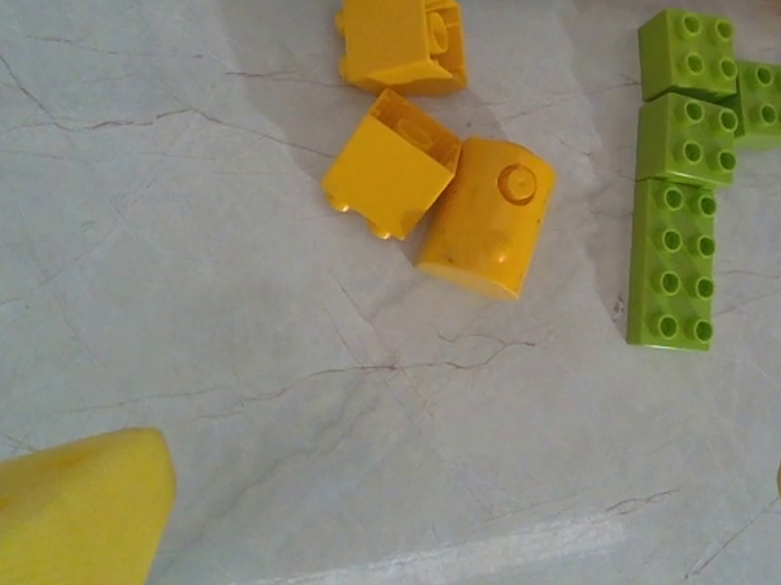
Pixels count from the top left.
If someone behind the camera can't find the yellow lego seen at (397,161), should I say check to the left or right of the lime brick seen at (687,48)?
left
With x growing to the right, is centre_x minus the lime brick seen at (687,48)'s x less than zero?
yes
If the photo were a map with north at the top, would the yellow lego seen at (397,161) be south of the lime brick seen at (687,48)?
yes
